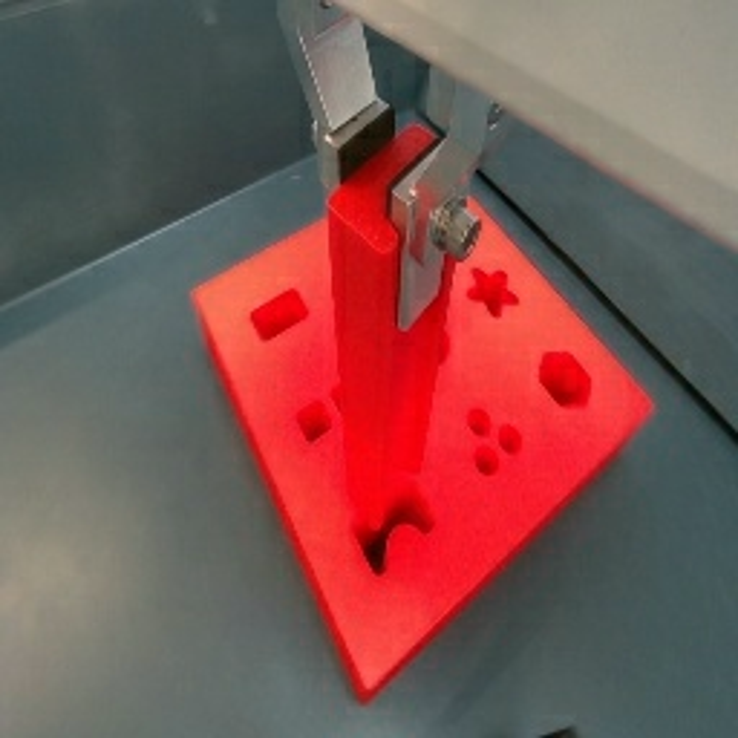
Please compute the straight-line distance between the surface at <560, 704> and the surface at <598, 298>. approx 25.7 cm
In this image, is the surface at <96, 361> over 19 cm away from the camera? yes
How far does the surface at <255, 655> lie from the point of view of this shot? Depth: 26.0 cm.
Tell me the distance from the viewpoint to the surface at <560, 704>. The surface at <560, 704> sits about 25.5 cm away.
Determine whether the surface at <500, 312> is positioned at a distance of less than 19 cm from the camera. no
